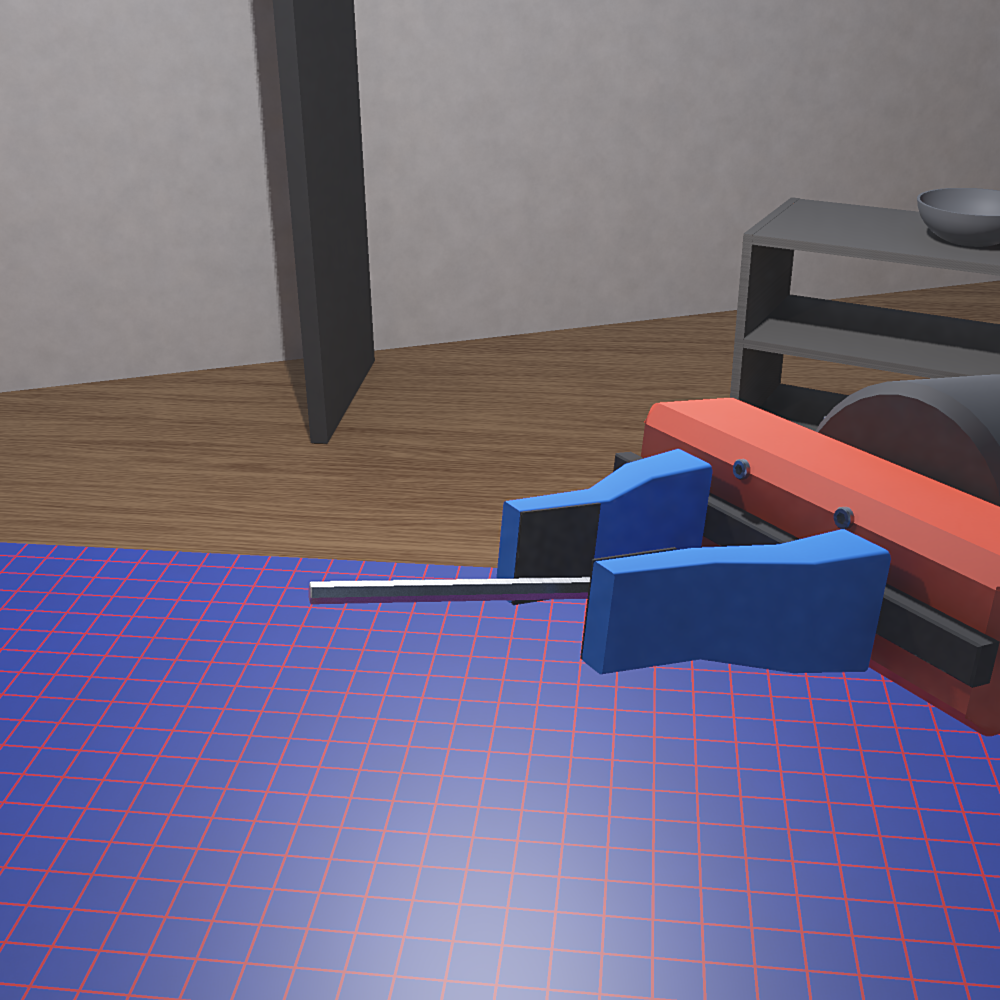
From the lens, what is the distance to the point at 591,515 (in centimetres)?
27.3

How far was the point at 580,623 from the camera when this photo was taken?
0.714 metres

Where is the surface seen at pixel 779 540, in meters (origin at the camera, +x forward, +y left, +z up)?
(0.280, -0.063, -0.009)

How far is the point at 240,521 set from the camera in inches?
92.44

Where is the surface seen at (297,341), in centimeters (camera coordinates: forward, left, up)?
(309.1, 50.5, 39.5)

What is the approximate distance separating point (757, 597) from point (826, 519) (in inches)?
1.46

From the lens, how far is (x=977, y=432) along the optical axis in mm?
281

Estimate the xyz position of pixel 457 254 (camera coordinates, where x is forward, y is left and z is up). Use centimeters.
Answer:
(311.4, 10.7, 61.7)

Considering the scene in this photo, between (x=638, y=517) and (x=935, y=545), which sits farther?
(x=638, y=517)

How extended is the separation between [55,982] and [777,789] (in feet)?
1.067

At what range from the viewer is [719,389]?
291.1 centimetres

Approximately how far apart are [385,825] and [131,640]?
21.9 cm

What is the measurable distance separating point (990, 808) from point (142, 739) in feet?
1.344

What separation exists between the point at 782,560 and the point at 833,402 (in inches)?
62.17

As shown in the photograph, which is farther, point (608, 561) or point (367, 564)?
point (367, 564)

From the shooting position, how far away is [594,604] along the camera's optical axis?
0.795ft

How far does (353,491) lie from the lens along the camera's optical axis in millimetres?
2456

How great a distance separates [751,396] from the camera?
1697 millimetres

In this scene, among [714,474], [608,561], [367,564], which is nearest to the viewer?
[608,561]

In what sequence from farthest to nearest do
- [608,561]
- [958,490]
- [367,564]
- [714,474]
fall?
[367,564] > [714,474] > [958,490] > [608,561]

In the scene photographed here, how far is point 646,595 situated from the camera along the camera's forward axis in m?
0.240

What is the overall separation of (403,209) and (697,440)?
9.225ft
